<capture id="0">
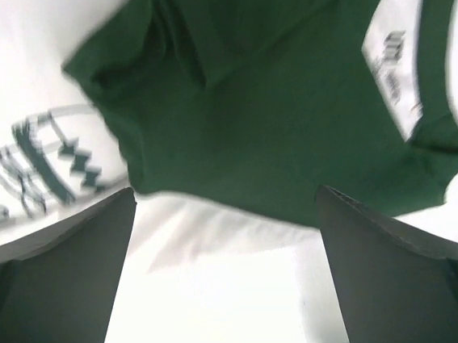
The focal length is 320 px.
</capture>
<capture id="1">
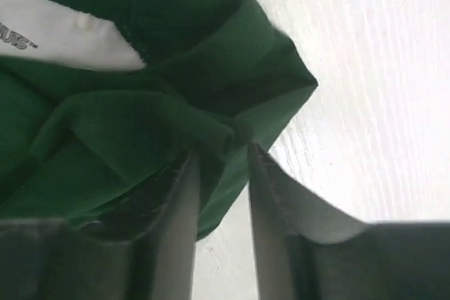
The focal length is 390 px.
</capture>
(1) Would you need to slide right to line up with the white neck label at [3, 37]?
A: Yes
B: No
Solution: B: No
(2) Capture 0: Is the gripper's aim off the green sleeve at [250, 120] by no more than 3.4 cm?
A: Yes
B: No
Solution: B: No
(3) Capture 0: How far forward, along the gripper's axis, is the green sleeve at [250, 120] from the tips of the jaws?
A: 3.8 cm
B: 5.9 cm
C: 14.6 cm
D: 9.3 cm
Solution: D: 9.3 cm
